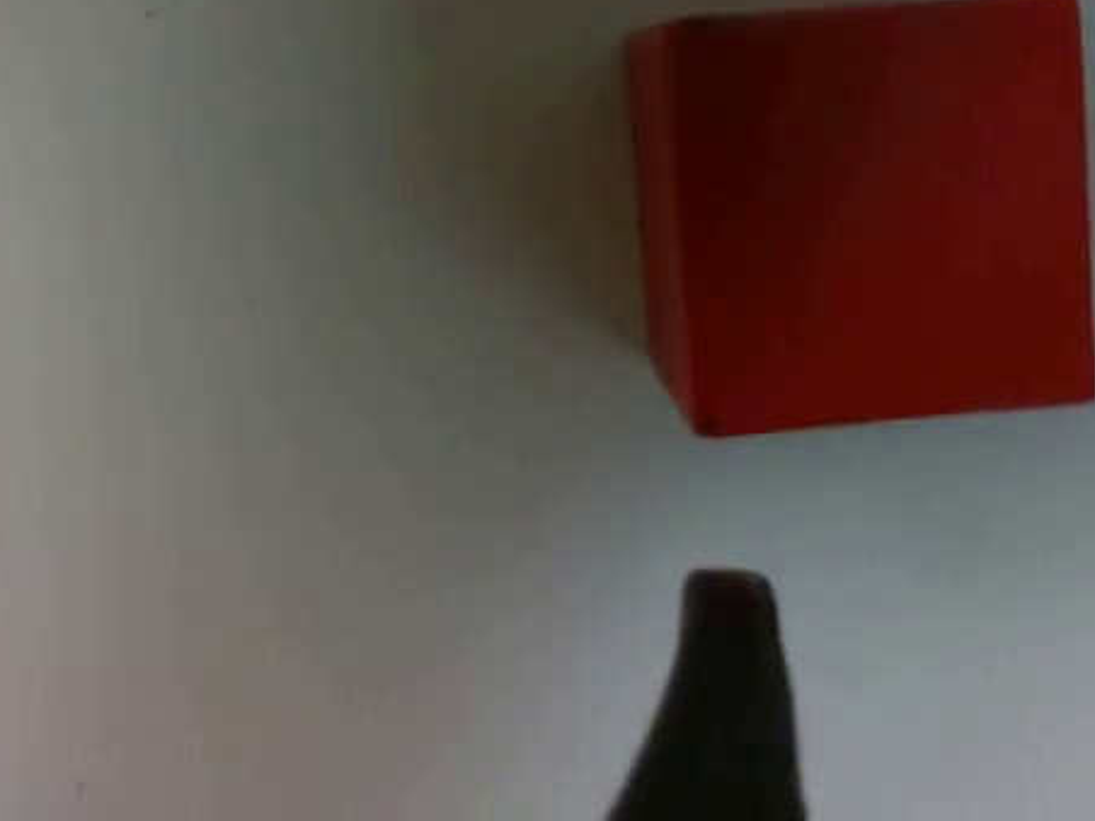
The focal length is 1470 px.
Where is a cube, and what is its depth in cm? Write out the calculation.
Location: (868, 216)
Opposite edges: (850, 7), (883, 420)
Size in the image = √((883 − 850)² + (420 − 7)²) = 414 px
True size ≈ 5.0 cm
Depth = focal length × true size ÷ size in the image = 1470 × 5.0 ÷ 414 = 17.8 cm
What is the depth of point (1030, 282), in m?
0.18
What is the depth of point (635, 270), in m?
0.23
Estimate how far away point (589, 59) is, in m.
0.22
